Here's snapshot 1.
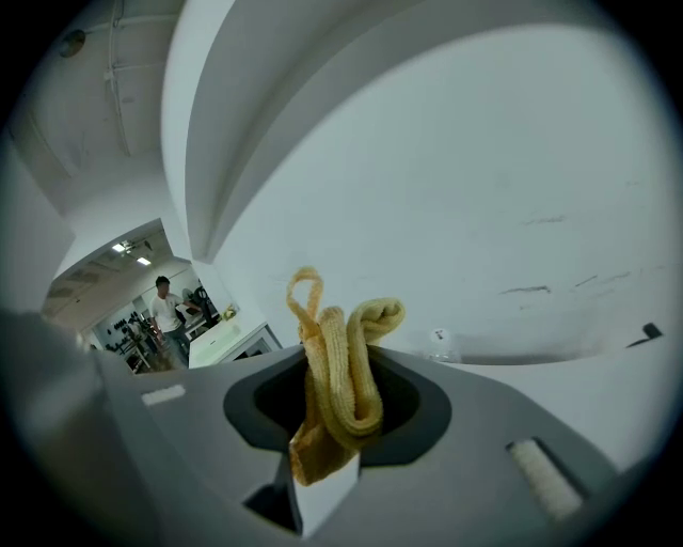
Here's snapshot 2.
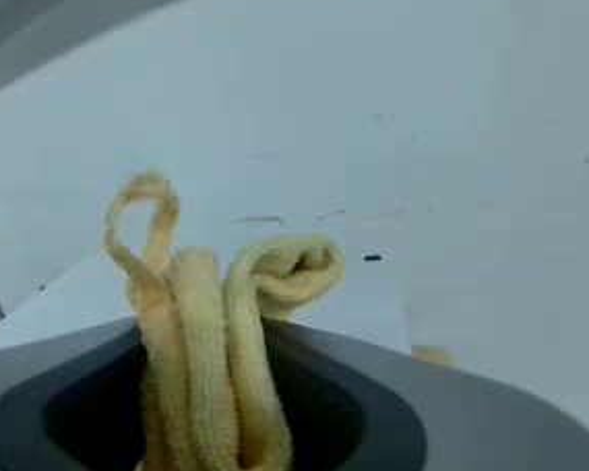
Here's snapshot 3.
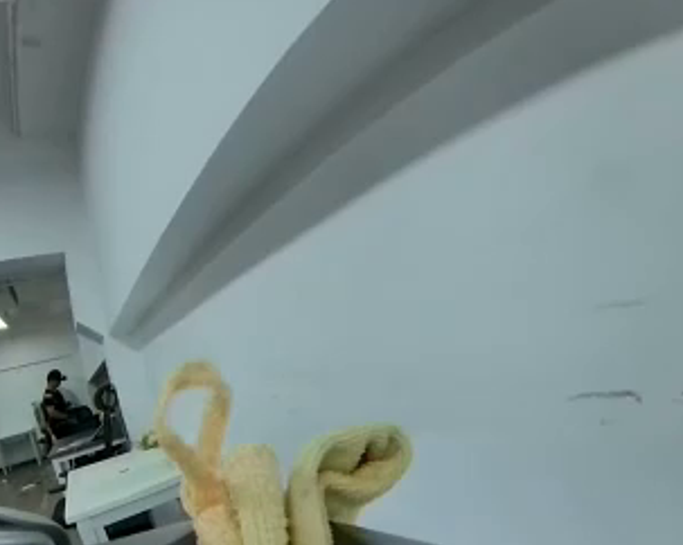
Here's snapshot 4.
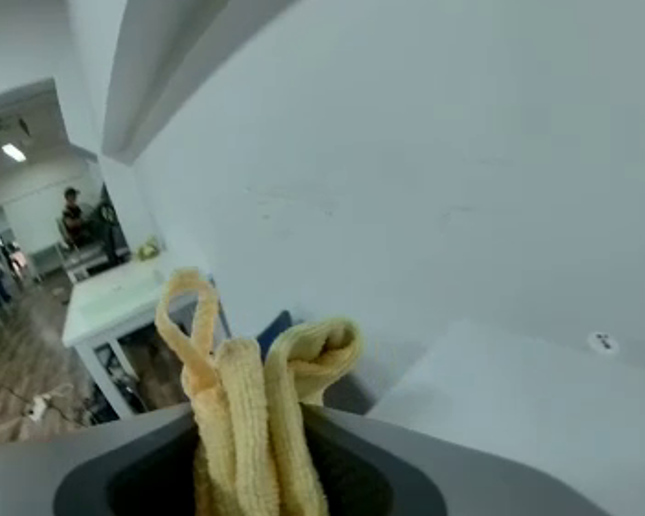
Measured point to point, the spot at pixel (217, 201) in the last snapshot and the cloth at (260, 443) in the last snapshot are 76 centimetres apart.
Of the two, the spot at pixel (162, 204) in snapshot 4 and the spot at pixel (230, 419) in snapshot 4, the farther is the spot at pixel (162, 204) in snapshot 4.
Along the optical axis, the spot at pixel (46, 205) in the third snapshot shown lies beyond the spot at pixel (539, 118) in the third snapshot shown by 149 centimetres.
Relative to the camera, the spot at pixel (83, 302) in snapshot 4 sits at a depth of 92 centimetres.
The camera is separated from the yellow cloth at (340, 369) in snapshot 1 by 8 centimetres.
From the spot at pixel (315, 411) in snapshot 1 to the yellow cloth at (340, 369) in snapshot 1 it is 3 centimetres.
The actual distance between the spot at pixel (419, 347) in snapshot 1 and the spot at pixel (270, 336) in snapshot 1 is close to 103 centimetres.
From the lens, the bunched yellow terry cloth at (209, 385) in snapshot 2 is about 9 centimetres away.
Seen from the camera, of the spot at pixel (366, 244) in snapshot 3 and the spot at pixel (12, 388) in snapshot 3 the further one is the spot at pixel (12, 388) in snapshot 3.
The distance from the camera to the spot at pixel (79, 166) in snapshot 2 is 51 centimetres.
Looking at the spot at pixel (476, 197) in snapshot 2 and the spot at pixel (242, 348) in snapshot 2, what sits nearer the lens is the spot at pixel (242, 348) in snapshot 2.
